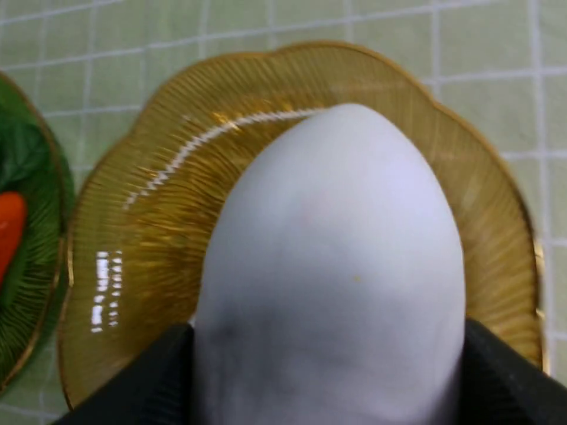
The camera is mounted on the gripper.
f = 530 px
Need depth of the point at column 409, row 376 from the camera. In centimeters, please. About 8.6 centimeters.
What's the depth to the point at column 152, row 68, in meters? About 0.352 meters.
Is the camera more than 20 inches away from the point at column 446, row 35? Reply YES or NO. NO.
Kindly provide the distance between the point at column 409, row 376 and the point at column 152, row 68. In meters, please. About 0.310 meters.
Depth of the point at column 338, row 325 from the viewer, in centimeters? About 8.4 centimeters.
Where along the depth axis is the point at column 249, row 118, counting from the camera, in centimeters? About 28.0 centimeters.
